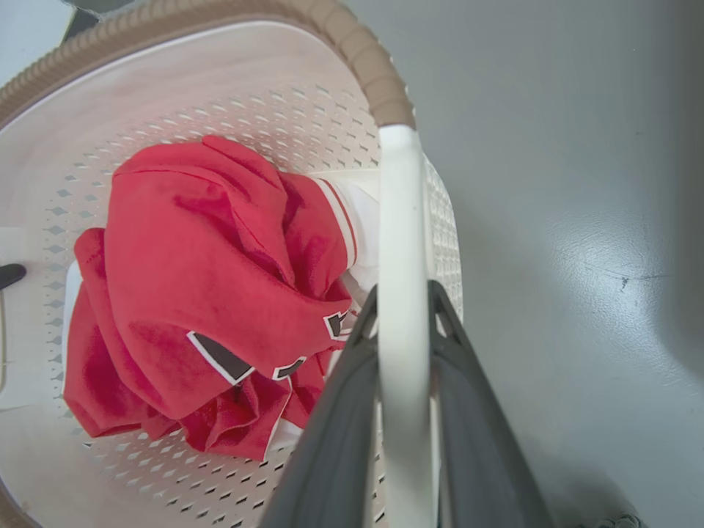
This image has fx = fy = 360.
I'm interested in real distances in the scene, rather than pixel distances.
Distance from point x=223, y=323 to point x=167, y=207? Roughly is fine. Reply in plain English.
Taking depth into account, point x=167, y=207 and point x=223, y=323 are 57 mm apart.
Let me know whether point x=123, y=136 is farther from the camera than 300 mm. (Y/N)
N
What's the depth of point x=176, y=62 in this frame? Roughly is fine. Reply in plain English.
As far as I can tell, point x=176, y=62 is 165 mm from the camera.
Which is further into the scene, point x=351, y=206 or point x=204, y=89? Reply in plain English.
Between point x=351, y=206 and point x=204, y=89, the one lying at greater depth is point x=351, y=206.
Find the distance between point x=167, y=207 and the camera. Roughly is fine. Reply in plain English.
In this image, the depth of point x=167, y=207 is roughly 167 mm.
